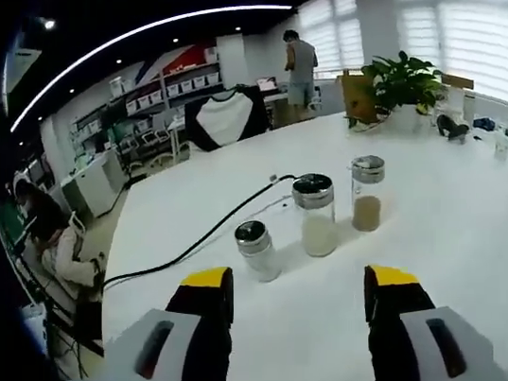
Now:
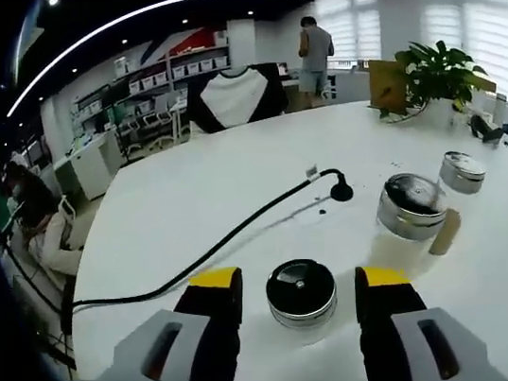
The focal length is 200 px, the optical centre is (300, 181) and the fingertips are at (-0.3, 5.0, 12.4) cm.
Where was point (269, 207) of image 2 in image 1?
[245, 203]
